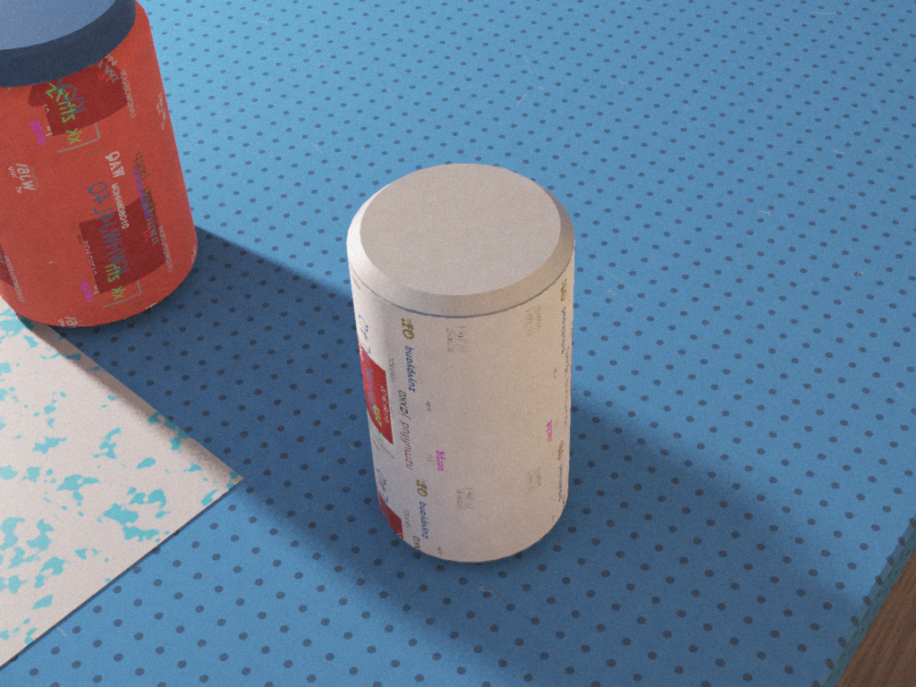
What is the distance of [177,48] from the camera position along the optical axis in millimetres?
703

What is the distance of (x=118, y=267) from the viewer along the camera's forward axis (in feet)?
1.782

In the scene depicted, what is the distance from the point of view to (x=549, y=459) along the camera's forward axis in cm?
45.6

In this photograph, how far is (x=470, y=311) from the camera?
0.394 meters

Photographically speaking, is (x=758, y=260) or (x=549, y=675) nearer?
(x=549, y=675)

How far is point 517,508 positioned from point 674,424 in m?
0.087

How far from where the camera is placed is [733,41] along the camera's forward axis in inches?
27.12

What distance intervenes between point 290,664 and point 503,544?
0.078 meters

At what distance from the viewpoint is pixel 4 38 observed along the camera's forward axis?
479 mm

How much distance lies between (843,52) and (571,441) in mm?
276

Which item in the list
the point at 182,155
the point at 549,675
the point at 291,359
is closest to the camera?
the point at 549,675

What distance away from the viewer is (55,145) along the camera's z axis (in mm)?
497

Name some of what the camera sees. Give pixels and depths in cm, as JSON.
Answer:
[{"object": "can", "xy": [466, 357], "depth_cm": 40.6}]

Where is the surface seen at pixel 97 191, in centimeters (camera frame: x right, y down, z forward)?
(-12.9, -5.4, 51.7)

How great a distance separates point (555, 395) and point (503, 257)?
2.16 inches

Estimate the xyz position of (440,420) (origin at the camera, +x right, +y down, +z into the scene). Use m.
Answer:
(-0.005, 0.023, 0.426)

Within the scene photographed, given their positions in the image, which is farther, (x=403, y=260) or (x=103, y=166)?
(x=103, y=166)

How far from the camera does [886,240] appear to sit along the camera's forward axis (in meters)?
0.585
